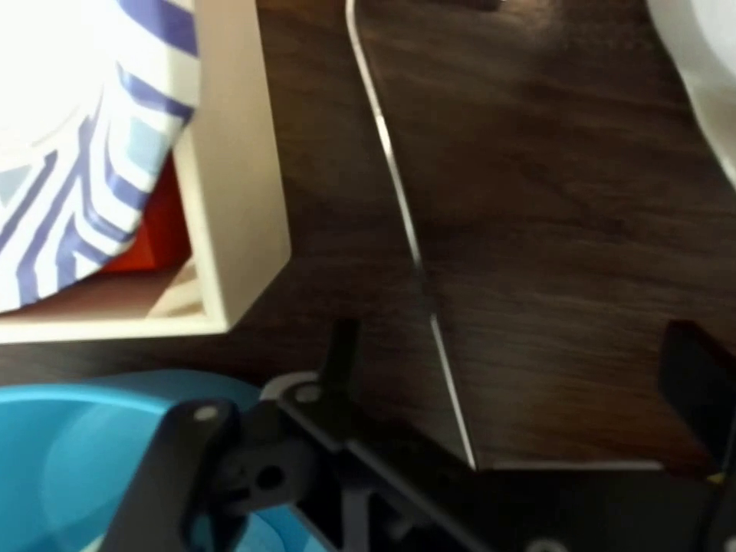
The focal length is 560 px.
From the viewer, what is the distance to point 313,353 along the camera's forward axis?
0.200 meters

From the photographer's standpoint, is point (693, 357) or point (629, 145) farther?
point (629, 145)

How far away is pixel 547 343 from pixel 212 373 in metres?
0.119

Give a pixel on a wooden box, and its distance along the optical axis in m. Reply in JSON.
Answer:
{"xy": [248, 192], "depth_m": 0.143}

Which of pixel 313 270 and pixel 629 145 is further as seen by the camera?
pixel 313 270

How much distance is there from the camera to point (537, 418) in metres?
0.199

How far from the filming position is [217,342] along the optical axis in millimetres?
203

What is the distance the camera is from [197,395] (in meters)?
0.170

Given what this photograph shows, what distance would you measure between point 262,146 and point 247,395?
0.083m

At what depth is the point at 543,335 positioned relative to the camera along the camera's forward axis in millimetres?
188

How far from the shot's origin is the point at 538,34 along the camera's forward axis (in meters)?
0.159

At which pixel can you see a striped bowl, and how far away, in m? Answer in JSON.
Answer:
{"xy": [86, 222], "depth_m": 0.116}

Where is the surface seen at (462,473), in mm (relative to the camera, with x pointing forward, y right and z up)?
(85, 15, -30)

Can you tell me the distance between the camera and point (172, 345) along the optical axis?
20.6 cm

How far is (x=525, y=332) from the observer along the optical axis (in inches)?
7.43

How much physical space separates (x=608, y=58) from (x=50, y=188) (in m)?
0.148

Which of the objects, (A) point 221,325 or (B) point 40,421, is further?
(B) point 40,421

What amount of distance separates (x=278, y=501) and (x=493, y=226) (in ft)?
0.344

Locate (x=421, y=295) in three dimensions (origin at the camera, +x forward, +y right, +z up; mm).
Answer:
(189, 18, -7)
